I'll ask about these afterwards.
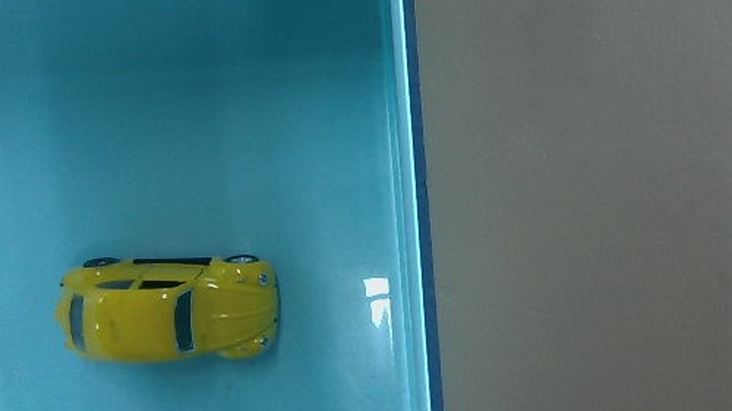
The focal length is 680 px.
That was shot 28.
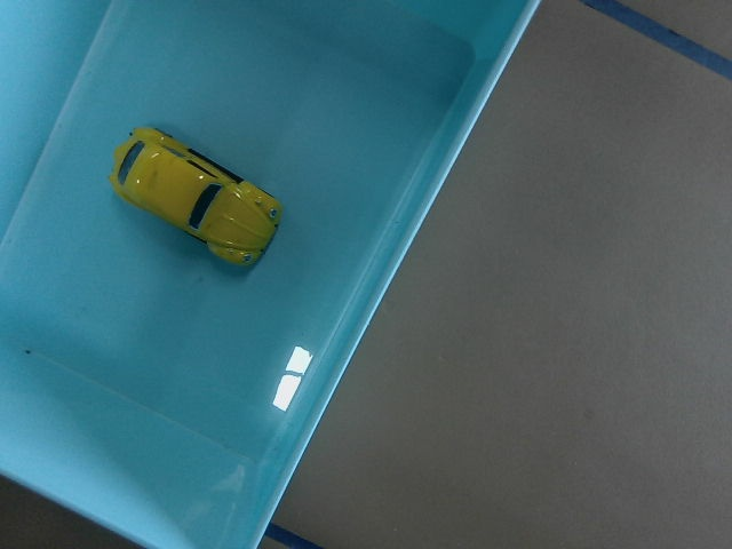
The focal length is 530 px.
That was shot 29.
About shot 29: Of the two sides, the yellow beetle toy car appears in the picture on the left.
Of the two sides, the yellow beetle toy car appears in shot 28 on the left.
